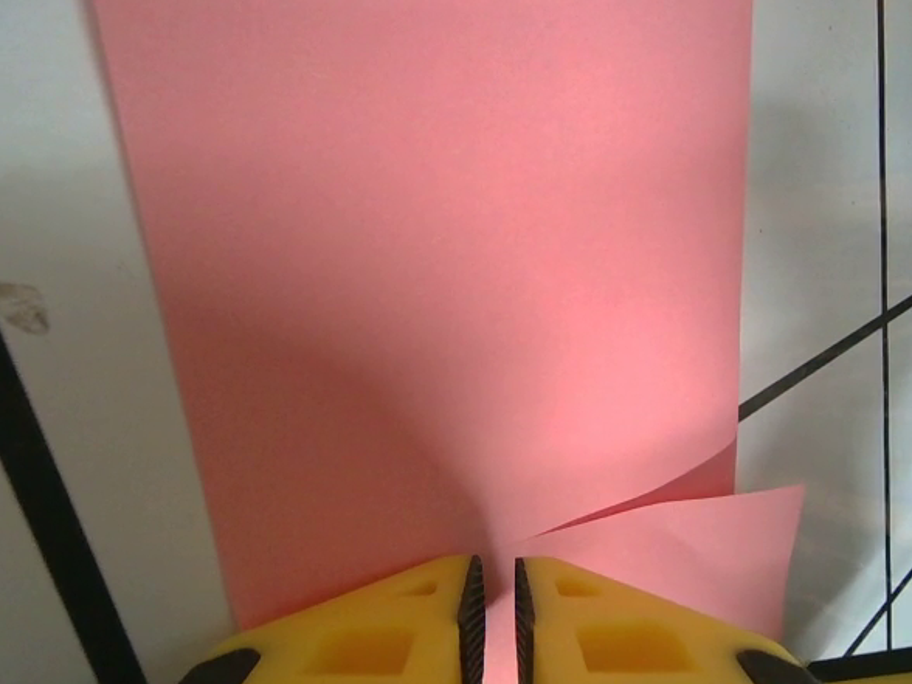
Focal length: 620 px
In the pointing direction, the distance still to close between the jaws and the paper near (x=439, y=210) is 1.6 cm.
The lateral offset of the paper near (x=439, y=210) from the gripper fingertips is 0.8 cm to the left.
